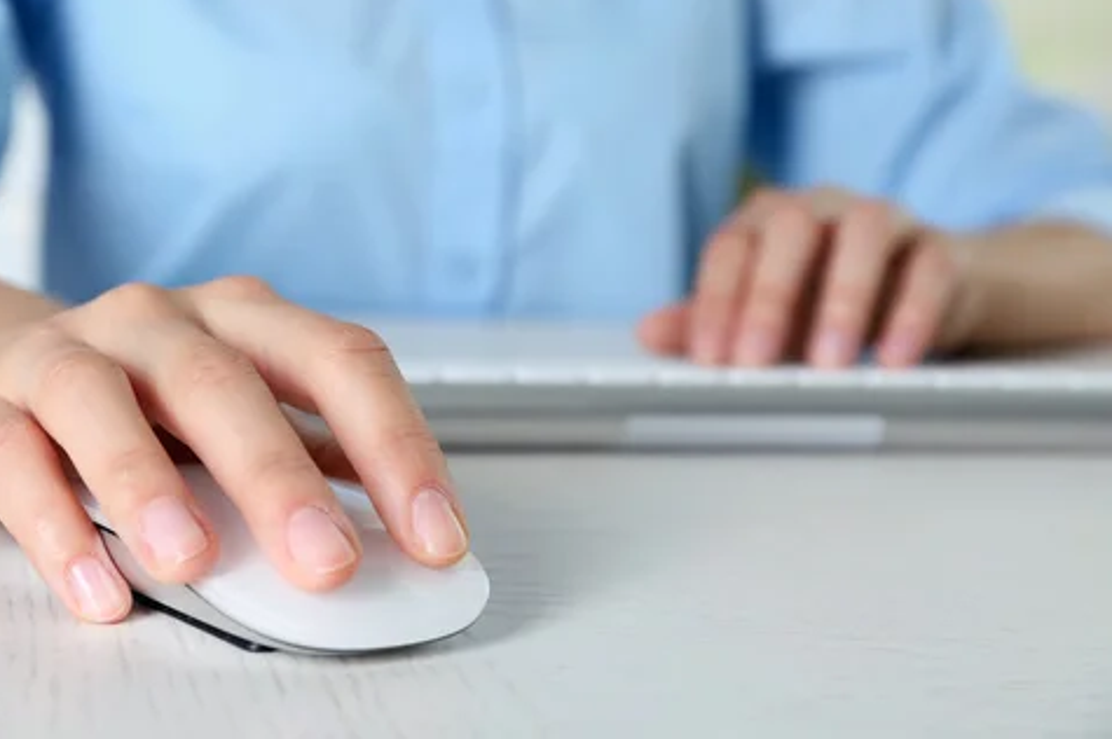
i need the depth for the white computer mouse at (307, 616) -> roughly 530 mm
